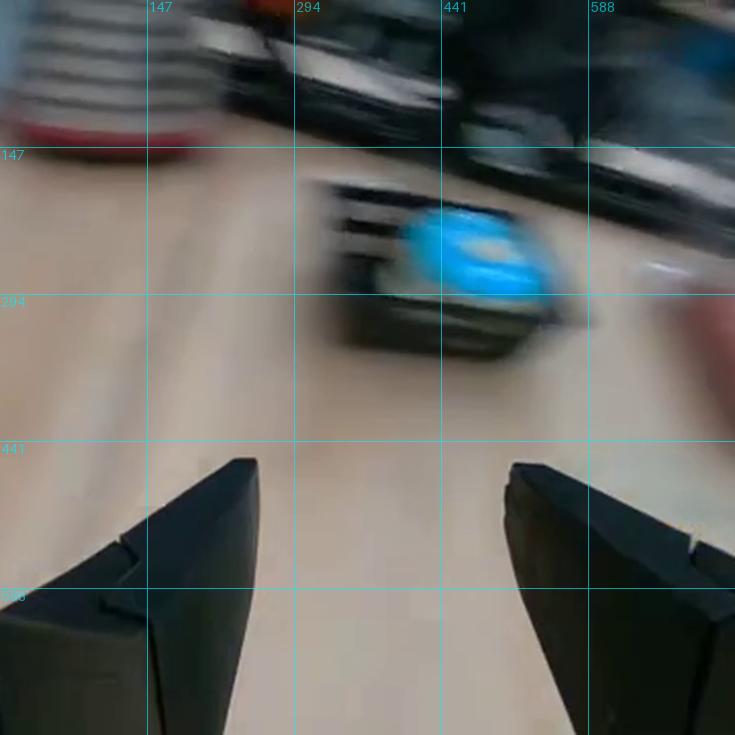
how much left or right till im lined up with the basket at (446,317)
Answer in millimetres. right by 64 mm
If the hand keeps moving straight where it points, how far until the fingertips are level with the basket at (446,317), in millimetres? 273 mm
